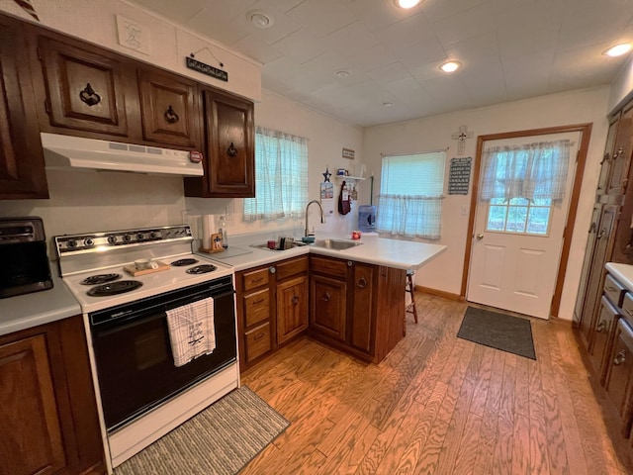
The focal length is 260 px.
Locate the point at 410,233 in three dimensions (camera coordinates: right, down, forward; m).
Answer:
(1.37, -0.06, 3.78)

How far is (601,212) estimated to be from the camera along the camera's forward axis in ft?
7.63

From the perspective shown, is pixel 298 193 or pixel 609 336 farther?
pixel 298 193

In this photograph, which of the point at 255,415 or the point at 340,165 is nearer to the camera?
the point at 255,415

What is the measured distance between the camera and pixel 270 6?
149 centimetres

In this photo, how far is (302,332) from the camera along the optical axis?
8.36 feet

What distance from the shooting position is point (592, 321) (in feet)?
6.90

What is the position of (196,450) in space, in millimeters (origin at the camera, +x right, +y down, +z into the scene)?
(-672, 1193, 1463)

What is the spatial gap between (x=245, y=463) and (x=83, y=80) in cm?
223

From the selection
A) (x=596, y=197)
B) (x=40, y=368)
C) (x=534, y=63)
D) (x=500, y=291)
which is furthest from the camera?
(x=500, y=291)

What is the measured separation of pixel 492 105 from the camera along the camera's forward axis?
9.86ft

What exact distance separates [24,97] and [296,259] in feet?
5.97

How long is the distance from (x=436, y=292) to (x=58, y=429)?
3.76 metres

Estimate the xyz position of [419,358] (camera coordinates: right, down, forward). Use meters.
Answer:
(0.90, 1.06, 2.28)

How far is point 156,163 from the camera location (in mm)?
1629

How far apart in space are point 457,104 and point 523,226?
1586 mm

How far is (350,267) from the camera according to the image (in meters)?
2.16

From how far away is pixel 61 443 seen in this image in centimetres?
120

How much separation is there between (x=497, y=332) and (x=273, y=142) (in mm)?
3046

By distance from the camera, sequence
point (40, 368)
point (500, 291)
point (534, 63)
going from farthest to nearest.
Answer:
1. point (500, 291)
2. point (534, 63)
3. point (40, 368)

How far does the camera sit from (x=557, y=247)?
2814 mm

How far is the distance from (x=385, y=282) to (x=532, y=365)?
1445 millimetres
